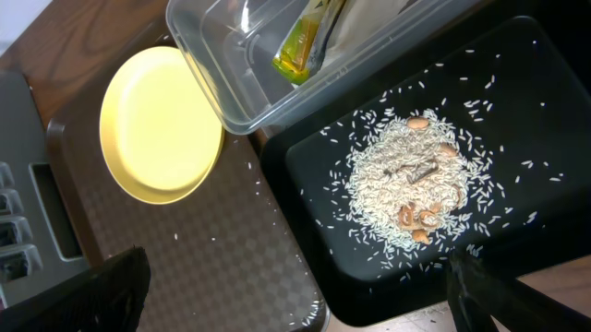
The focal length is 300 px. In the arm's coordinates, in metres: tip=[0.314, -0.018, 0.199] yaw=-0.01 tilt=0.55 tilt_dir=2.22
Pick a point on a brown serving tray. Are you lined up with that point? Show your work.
Brown serving tray: pixel (233, 284)
Going straight down, the gripper lands at: (368, 200)
Gap right in the image ≈ -0.151 m
Gap up in the image ≈ -0.105 m
Image right, in the arm's axes = (cos(yaw), sin(yaw)) = (cos(-0.01), sin(-0.01)) = (1.000, -0.010)
Image up, in the arm's axes = (-sin(yaw), cos(yaw)) = (0.010, 1.000)
Move = gap right · image right + gap up · image up = -0.151 · (1.000, -0.010) + (-0.105) · (0.010, 1.000) = (-0.152, -0.103) m
Target = tip + move = (0.314, -0.018) + (-0.152, -0.103) = (0.162, -0.121) m
Length of the move = √((-0.152)² + (-0.103)²) = 0.184 m
Lined up (within 0.02 m)? 0.184 ≥ 0.02, so no
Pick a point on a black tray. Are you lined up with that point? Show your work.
Black tray: pixel (528, 247)
Going straight down, the gripper lands at: (368, 200)
Gap right in the image ≈ 0.125 m
Gap up in the image ≈ -0.031 m
Image right, in the arm's axes = (cos(yaw), sin(yaw)) = (cos(-0.01), sin(-0.01)) = (1.000, -0.010)
Image up, in the arm's axes = (-sin(yaw), cos(yaw)) = (0.010, 1.000)
Move = gap right · image right + gap up · image up = 0.125 · (1.000, -0.010) + (-0.031) · (0.010, 1.000) = (0.125, -0.032) m
Target = tip + move = (0.314, -0.018) + (0.125, -0.032) = (0.439, -0.050) m
Length of the move = √(0.125² + (-0.032)²) = 0.129 m
Lined up (within 0.02 m)? 0.129 ≥ 0.02, so no
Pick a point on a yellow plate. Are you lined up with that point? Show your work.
Yellow plate: pixel (161, 125)
Going straight down, the gripper lands at: (368, 200)
Gap right in the image ≈ -0.252 m
Gap up in the image ≈ 0.080 m
Image right, in the arm's axes = (cos(yaw), sin(yaw)) = (cos(-0.01), sin(-0.01)) = (1.000, -0.010)
Image up, in the arm's axes = (-sin(yaw), cos(yaw)) = (0.010, 1.000)
Move = gap right · image right + gap up · image up = -0.252 · (1.000, -0.010) + 0.080 · (0.010, 1.000) = (-0.251, 0.083) m
Target = tip + move = (0.314, -0.018) + (-0.251, 0.083) = (0.063, 0.065) m
Length of the move = √((-0.251)² + 0.083²) = 0.264 m
Lined up (within 0.02 m)? 0.264 ≥ 0.02, so no
